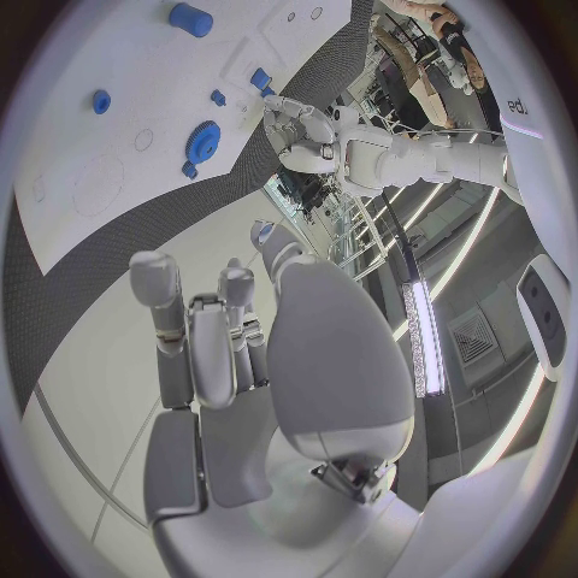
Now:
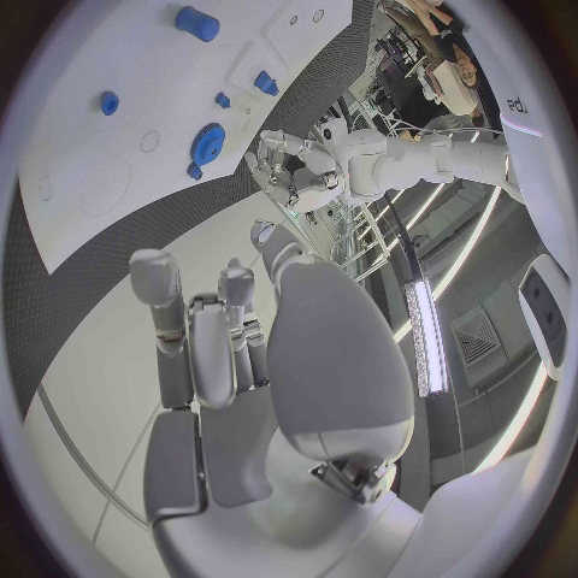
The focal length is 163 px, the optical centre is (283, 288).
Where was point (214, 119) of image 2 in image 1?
[210, 117]
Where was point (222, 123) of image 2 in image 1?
[217, 121]
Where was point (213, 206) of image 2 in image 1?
[209, 205]
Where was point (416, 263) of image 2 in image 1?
[413, 263]
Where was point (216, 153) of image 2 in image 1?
[211, 151]
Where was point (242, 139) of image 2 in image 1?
[238, 137]
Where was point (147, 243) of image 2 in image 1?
[142, 243]
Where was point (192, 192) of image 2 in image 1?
[187, 191]
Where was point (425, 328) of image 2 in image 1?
[423, 330]
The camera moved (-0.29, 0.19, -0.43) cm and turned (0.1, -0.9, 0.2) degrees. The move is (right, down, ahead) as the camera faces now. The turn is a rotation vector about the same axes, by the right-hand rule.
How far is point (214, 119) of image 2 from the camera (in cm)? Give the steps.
In image 1: (210, 117)
Lens distortion: too large to triangulate
Depth ≈ 17.9 cm
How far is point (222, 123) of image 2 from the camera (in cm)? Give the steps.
In image 1: (217, 121)
Lens distortion: too large to triangulate
Depth ≈ 19.8 cm
